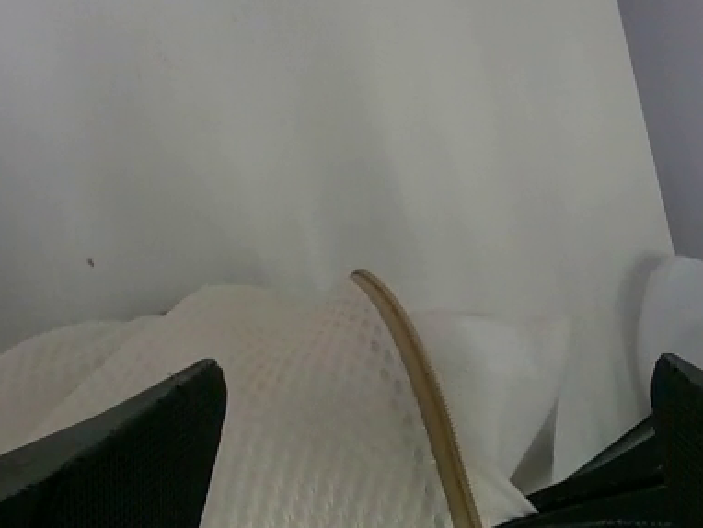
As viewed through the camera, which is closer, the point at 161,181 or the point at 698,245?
the point at 161,181

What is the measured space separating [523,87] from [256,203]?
27.3 cm

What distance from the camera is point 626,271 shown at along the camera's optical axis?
1.975ft

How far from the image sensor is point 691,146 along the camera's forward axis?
2.353 ft

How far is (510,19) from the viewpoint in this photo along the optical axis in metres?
0.547

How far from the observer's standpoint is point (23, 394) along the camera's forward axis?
23.6 cm

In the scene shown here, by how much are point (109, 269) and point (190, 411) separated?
19.0 cm

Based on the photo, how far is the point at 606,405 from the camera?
1.788ft

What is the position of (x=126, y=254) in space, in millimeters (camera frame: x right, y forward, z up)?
(-93, 315, 4)

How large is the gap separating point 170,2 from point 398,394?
0.251 m

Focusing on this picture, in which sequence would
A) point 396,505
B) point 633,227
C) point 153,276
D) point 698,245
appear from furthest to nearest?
point 698,245
point 633,227
point 153,276
point 396,505

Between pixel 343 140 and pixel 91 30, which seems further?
pixel 343 140

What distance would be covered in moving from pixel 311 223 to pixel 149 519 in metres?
0.274

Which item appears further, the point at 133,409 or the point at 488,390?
the point at 488,390

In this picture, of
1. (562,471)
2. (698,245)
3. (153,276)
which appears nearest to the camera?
(153,276)

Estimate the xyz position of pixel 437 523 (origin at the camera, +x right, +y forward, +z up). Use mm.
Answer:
(21, 175, -64)

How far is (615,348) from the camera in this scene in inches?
22.36

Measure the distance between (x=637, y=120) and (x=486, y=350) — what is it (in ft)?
1.790

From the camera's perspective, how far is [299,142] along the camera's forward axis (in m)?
0.387

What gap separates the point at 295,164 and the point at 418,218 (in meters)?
0.092

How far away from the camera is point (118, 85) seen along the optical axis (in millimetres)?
326

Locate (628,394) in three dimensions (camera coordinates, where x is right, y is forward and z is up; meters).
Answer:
(0.228, 0.570, -0.108)

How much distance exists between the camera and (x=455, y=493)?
17.2cm
